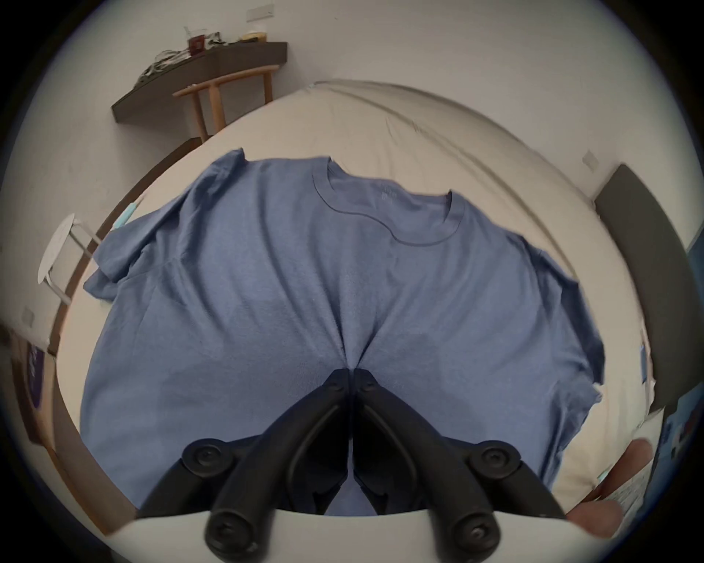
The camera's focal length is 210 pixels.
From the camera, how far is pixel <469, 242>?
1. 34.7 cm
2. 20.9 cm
2
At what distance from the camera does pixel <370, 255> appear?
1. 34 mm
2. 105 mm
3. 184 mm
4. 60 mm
3
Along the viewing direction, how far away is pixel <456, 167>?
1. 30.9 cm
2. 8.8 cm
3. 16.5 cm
1
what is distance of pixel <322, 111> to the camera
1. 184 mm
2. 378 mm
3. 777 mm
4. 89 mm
2
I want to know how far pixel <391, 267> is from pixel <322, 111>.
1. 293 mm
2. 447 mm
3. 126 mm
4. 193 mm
2
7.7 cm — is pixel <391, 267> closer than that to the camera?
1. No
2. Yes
1
